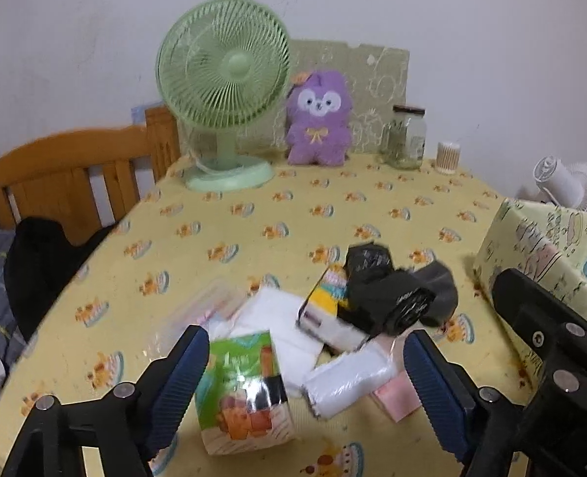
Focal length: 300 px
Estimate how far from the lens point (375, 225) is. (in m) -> 0.399 m.
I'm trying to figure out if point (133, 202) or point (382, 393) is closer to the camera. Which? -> Point (382, 393).
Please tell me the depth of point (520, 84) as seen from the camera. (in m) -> 0.594 m.
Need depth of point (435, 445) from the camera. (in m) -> 0.144 m.
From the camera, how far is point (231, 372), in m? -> 0.161 m.
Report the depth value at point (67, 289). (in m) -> 0.273 m.
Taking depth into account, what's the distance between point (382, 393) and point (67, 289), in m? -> 0.338 m.
